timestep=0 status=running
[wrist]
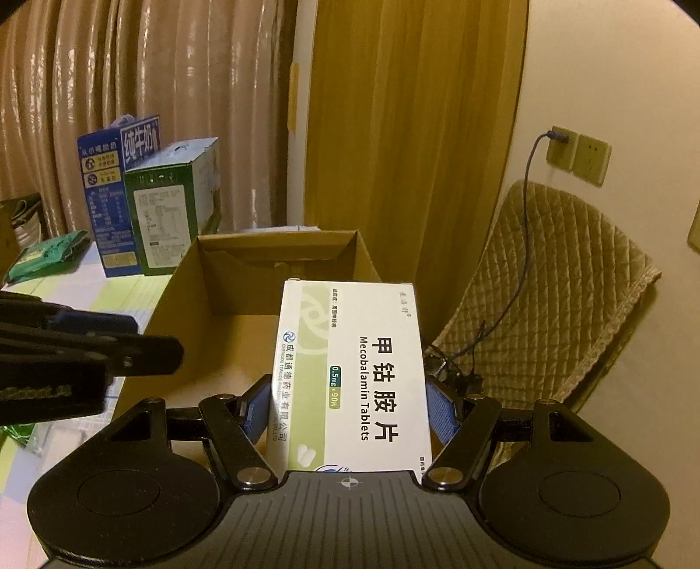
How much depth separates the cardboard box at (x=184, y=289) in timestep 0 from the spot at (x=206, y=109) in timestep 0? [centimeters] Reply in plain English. Depth difference is 81.0 centimetres.
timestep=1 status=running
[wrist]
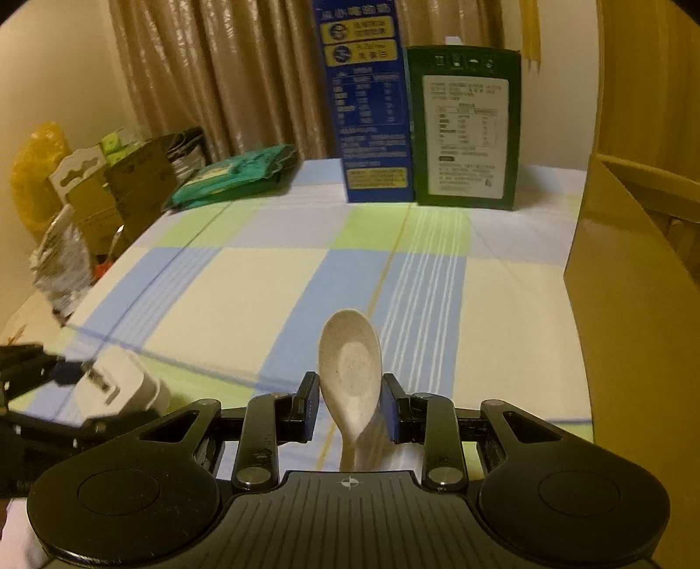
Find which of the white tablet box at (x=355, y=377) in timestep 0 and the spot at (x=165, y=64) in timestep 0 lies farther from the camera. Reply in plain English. The spot at (x=165, y=64) in timestep 0 is the farther one.
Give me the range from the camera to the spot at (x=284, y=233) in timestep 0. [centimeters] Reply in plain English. Estimated at 39.7 centimetres.
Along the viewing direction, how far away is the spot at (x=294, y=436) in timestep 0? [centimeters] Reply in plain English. It's about 11.5 centimetres away.
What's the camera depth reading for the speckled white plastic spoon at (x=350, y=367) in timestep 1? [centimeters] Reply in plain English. Somewhere near 15.0 centimetres.
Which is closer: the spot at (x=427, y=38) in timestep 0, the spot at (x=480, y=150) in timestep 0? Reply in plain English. The spot at (x=427, y=38) in timestep 0 sits closer.
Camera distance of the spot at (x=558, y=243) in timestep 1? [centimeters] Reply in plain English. Depth: 31.0 centimetres.
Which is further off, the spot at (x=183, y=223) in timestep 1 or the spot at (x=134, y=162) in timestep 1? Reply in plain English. The spot at (x=134, y=162) in timestep 1 lies farther out.
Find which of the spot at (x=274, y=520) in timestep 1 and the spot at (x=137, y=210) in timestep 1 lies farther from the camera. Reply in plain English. The spot at (x=137, y=210) in timestep 1 is further.
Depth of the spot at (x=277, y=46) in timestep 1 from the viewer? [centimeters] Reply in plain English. 104.4 centimetres or so.
